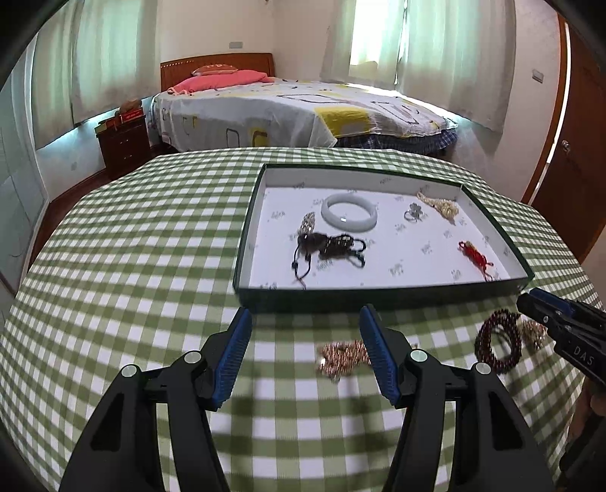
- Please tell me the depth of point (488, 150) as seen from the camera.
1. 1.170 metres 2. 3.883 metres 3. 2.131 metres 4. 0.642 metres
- 1. 1.170 metres
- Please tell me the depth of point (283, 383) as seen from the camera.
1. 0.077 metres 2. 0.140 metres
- 2. 0.140 metres
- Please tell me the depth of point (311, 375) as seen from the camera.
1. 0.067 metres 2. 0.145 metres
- 2. 0.145 metres
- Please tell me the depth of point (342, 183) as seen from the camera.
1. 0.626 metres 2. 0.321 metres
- 2. 0.321 metres
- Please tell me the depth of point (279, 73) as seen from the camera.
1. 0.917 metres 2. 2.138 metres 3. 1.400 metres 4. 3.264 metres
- 2. 2.138 metres
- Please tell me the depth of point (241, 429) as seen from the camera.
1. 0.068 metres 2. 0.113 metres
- 2. 0.113 metres
